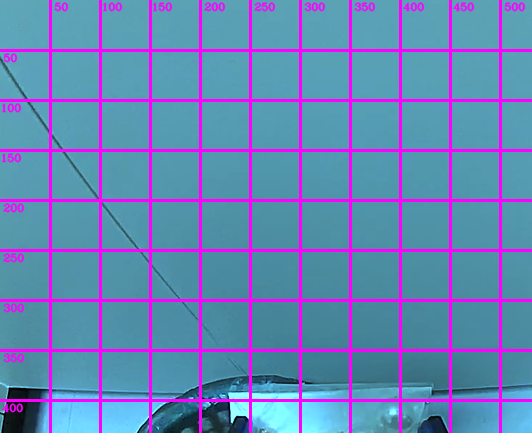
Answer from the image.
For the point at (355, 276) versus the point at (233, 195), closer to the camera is the point at (233, 195).
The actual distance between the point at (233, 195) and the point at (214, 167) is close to 2 centimeters.
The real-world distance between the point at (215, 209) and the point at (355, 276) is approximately 9 centimeters.
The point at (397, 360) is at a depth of 36 centimeters.
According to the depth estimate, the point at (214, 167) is 19 centimeters from the camera.
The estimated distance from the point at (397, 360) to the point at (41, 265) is 30 centimeters.
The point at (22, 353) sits 44 centimeters from the camera.
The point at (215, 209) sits 22 centimeters from the camera.
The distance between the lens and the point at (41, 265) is 28 centimeters.
